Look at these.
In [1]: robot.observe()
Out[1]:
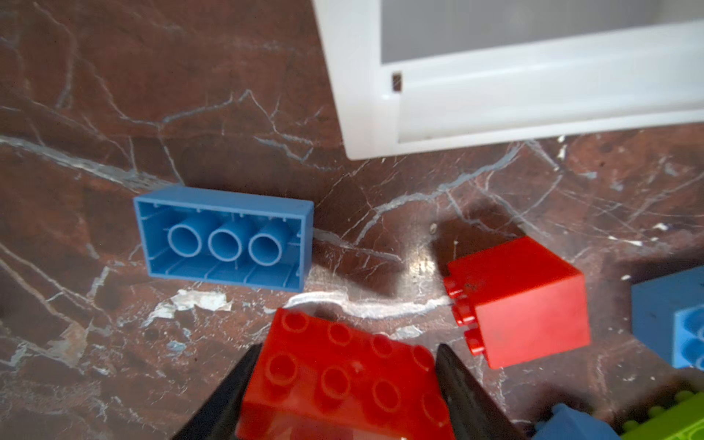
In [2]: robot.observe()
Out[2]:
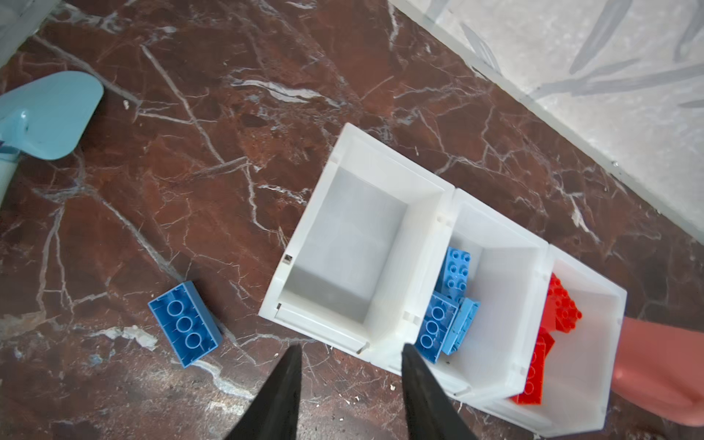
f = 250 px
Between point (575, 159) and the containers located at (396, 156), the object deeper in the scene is point (575, 159).
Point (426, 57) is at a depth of 13 inches.
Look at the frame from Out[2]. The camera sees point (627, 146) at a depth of 16 inches.
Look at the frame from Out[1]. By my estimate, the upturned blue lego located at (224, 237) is 4 inches from the camera.
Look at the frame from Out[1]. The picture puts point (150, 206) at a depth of 4 inches.
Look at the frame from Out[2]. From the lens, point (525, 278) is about 10 inches away.
